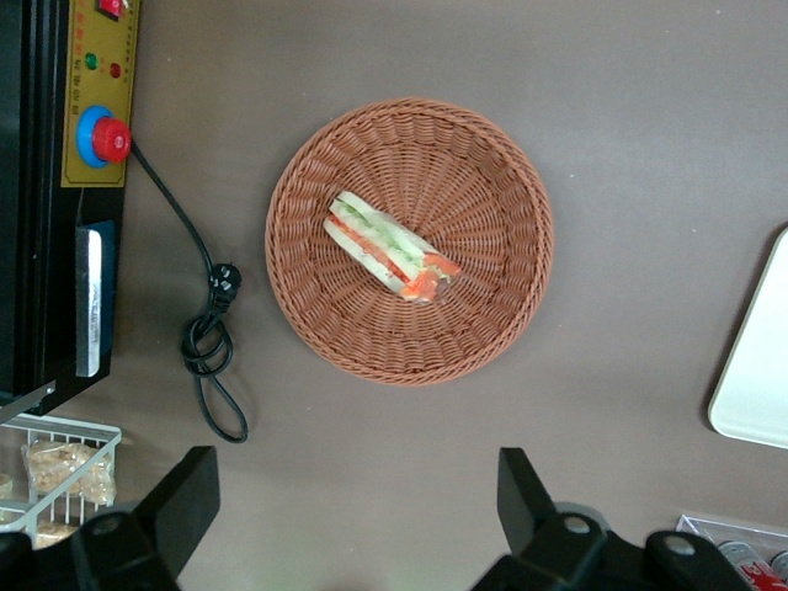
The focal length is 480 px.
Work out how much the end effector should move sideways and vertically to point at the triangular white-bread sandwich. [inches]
right by 0.3 inches / up by 2.2 inches

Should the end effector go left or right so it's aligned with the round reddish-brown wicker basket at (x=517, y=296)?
right

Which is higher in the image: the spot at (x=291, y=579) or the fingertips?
the fingertips

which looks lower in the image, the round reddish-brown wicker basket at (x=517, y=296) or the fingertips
the fingertips

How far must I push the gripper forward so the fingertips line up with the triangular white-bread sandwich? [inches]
approx. 11.3 inches

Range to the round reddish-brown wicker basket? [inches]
approx. 20.1 inches

